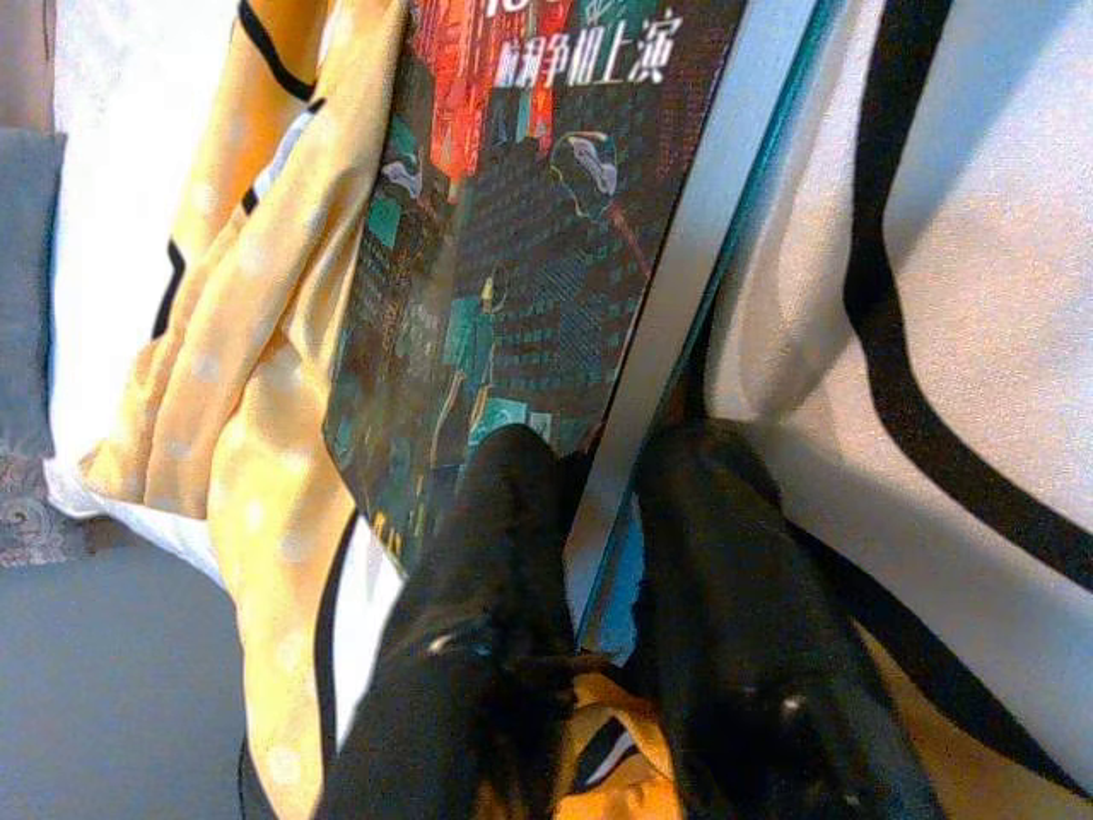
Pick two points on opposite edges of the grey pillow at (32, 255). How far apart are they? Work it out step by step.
Real size ≈ 39.5 cm
Opposite edges: (32, 132), (32, 456)
Size in pixels = 456 - 132 = 324 px
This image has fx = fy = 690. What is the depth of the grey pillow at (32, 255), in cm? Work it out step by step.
Distance = focal length × real size / size in pixels = 690 × 39.5 / 324 = 84.1 cm
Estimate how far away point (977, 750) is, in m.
0.073
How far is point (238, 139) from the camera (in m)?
0.250
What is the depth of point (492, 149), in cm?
13.8
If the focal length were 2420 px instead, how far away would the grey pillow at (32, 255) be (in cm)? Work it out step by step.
Distance = focal length × real size / size in pixels = 2420 × 39.5 / 324 = 295.0 cm
